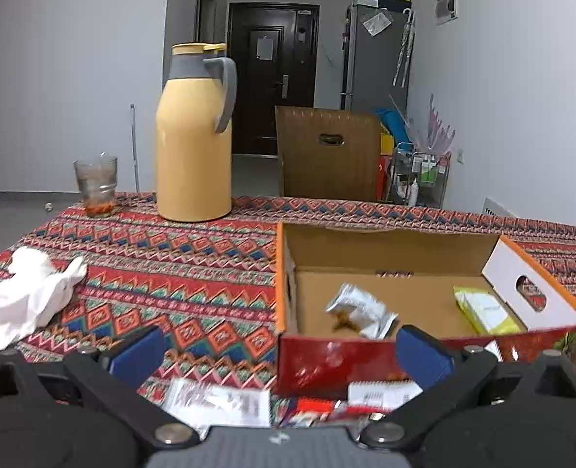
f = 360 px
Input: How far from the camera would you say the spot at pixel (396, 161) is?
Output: The spot at pixel (396, 161) sits about 89.0 inches away.
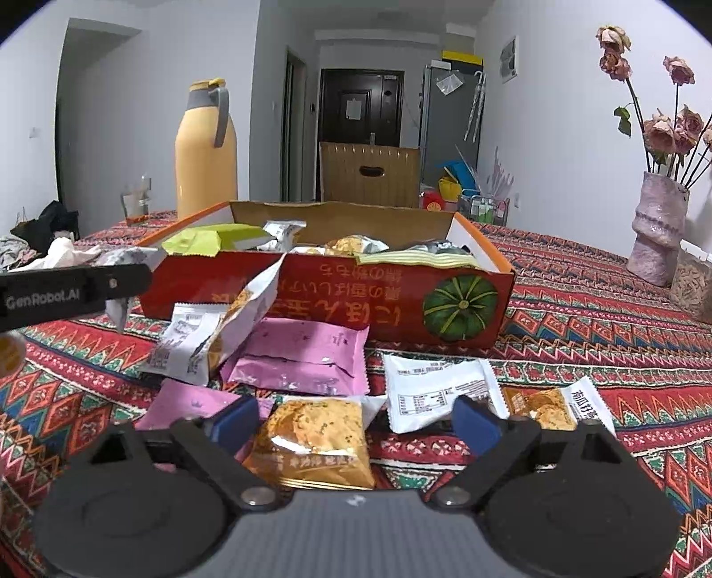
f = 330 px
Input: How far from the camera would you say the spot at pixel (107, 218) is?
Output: The spot at pixel (107, 218) sits about 110.2 inches away.
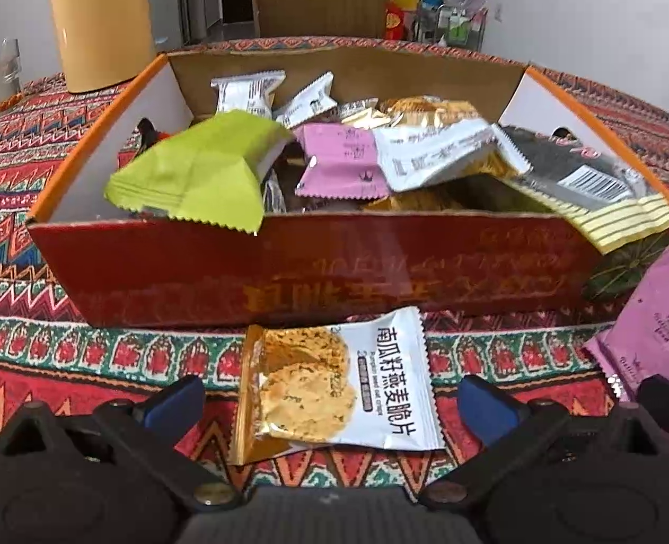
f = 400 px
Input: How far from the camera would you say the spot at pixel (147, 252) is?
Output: The spot at pixel (147, 252) sits about 5.3 inches away.
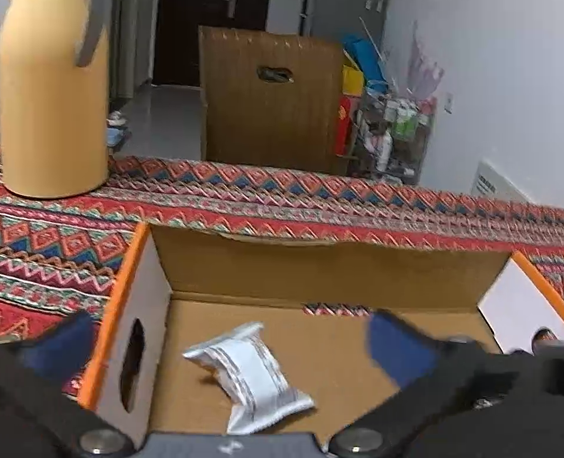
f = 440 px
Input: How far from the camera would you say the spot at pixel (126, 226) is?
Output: The spot at pixel (126, 226) sits about 17.0 inches away.
